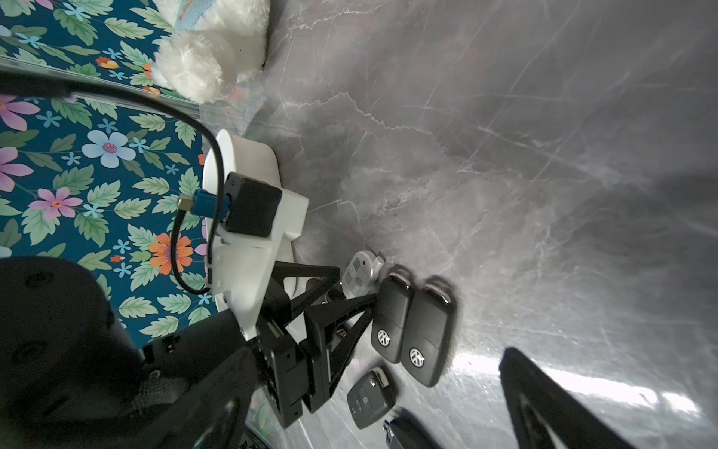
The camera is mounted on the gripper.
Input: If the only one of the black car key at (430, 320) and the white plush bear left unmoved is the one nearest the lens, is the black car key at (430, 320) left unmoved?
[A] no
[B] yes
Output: B
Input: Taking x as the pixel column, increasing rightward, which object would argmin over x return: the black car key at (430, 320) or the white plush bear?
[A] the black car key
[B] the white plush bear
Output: B
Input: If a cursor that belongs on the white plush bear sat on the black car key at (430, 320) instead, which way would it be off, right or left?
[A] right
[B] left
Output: A
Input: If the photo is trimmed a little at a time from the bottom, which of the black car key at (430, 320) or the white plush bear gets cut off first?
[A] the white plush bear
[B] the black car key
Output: B
